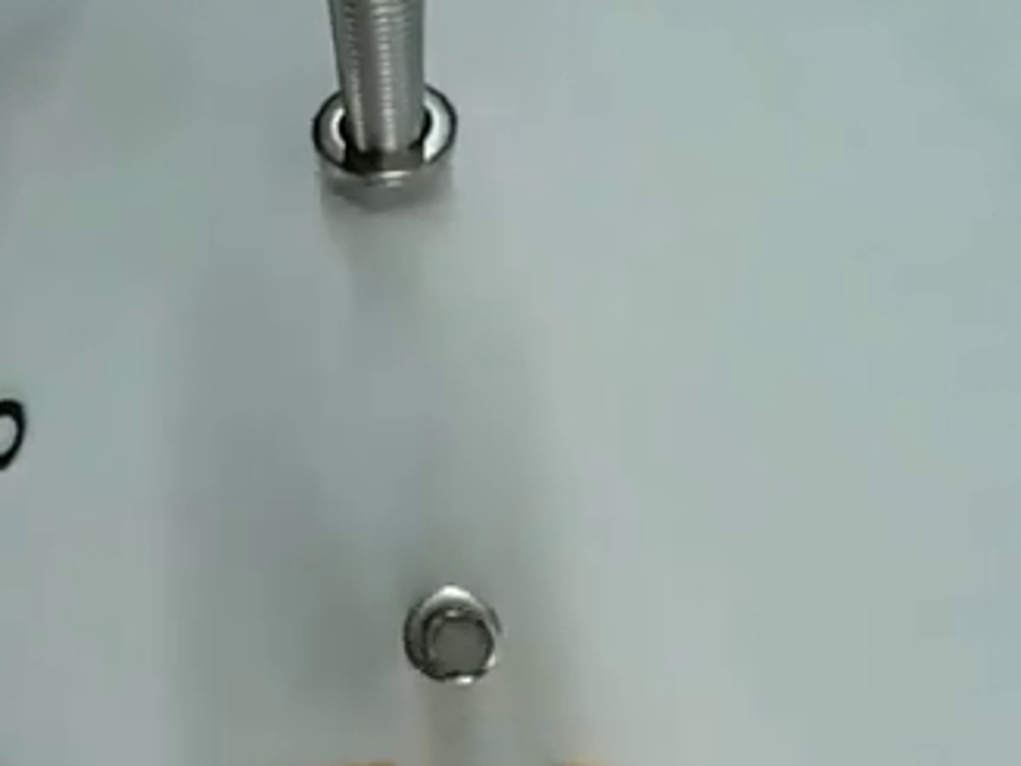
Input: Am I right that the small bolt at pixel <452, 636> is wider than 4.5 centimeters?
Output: no
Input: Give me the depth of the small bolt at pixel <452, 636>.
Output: 136 millimeters
